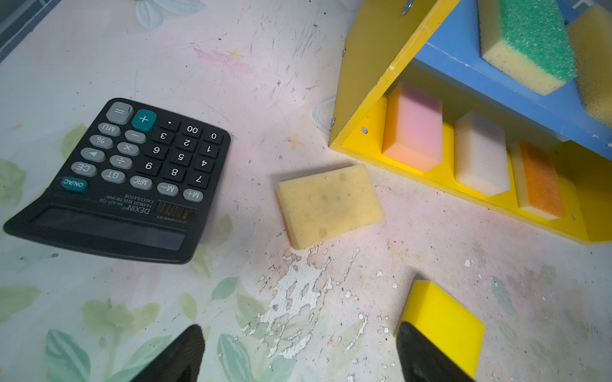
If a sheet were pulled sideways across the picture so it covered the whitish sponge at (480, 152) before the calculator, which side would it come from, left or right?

right

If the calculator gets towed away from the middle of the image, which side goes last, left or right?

right

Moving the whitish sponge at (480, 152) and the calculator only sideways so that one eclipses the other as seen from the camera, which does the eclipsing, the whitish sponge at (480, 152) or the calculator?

the calculator

